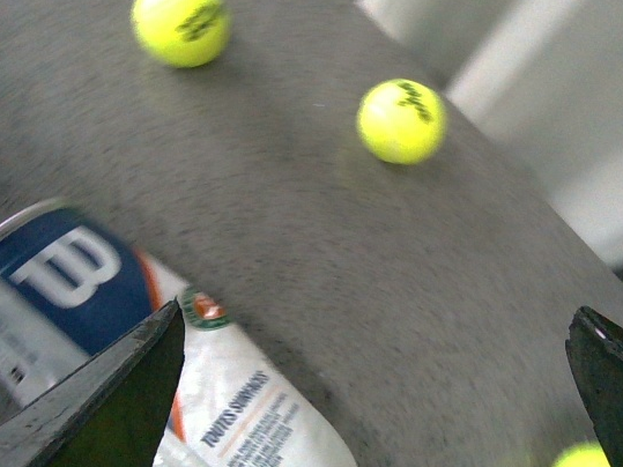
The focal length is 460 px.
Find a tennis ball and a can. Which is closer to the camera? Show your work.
Tennis ball: at (180, 20), depth ≈ 33.2 cm
Can: at (54, 288), depth ≈ 21.1 cm
Comparison: 21.1 < 33.2
Closer: can
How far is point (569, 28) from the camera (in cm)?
35.7
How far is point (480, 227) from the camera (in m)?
0.406
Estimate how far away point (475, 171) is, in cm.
43.9
